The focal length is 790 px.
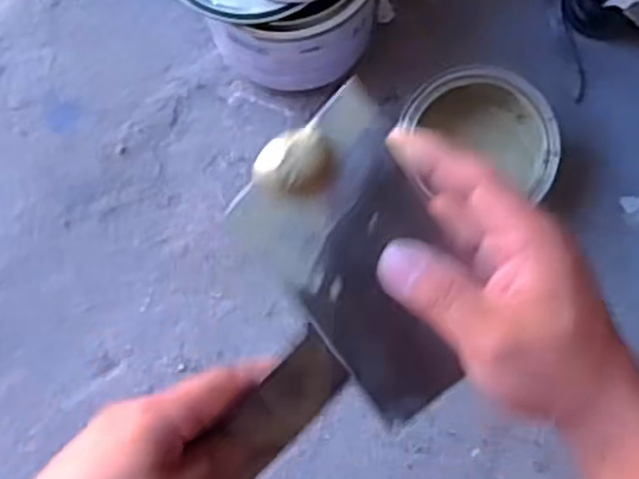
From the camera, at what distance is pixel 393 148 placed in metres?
0.34

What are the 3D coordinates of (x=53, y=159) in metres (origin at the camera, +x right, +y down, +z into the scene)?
(-0.255, -0.076, 0.754)

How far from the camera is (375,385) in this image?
0.35 m

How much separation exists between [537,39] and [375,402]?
510 mm

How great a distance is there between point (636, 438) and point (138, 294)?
51.5cm

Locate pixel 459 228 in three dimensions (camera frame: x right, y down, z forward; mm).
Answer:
(60, -4, 343)

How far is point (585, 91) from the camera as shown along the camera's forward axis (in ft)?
2.49

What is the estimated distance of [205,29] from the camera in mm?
754

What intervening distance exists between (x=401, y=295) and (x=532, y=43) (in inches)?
19.57

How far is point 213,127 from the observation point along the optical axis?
75.4 centimetres

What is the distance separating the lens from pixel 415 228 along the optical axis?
346 millimetres

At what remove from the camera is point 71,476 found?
1.015 feet

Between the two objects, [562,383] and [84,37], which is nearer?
[562,383]

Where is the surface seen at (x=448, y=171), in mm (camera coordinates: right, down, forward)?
(54, -28, 334)

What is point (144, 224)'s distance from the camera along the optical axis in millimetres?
743

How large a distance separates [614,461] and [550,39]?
20.15 inches

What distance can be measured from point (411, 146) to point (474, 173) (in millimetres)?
30

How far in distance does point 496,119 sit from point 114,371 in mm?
426

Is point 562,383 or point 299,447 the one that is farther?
point 299,447

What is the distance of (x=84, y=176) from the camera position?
2.467ft
